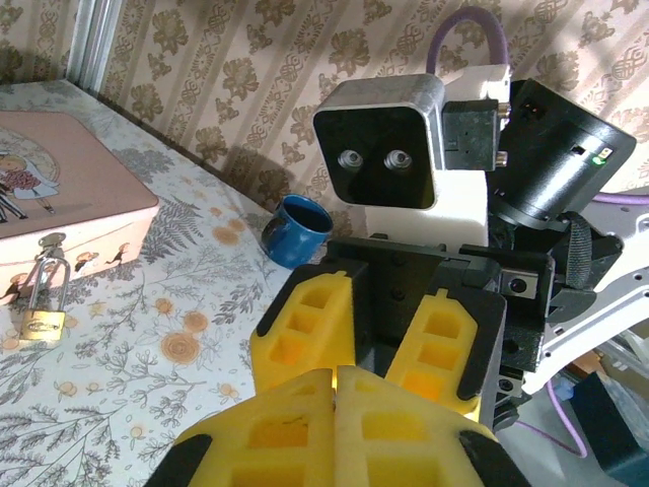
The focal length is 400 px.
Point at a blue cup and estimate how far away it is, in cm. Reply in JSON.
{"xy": [302, 232], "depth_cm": 56.6}
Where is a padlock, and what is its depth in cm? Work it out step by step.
Position in the image: (42, 325)
Opposite edges: (30, 296), (64, 302)
Size in pixels = sqrt((64 - 30)^2 + (302 - 296)^2) = 35 px
Physical size ≈ 3.1 cm
Distance from the camera = focal length * physical size / size in pixels = 400 * 3.1 / 35 = 35.4 cm
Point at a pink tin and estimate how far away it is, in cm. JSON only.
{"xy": [64, 185], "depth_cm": 37.8}
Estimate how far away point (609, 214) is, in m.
0.290
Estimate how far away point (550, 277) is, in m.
0.145
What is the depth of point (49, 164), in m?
0.387
